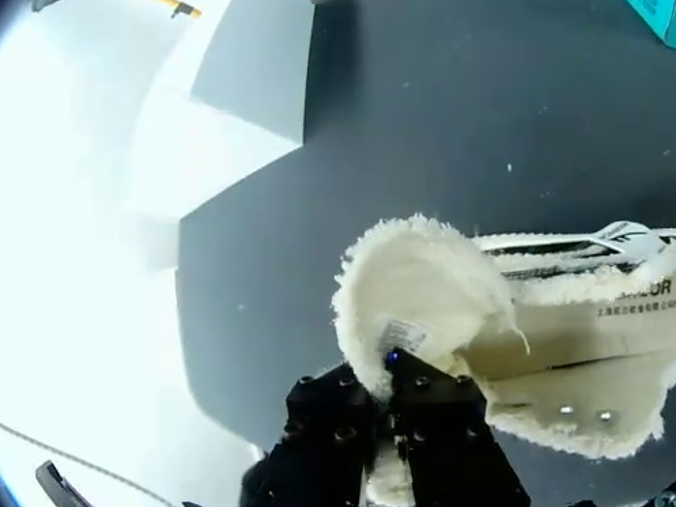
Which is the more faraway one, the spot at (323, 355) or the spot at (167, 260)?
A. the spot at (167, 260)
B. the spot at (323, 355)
A
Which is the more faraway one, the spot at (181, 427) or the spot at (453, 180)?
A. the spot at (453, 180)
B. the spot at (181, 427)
B
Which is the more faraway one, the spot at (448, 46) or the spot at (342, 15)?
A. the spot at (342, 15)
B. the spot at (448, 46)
A
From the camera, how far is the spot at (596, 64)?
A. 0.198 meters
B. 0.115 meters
B
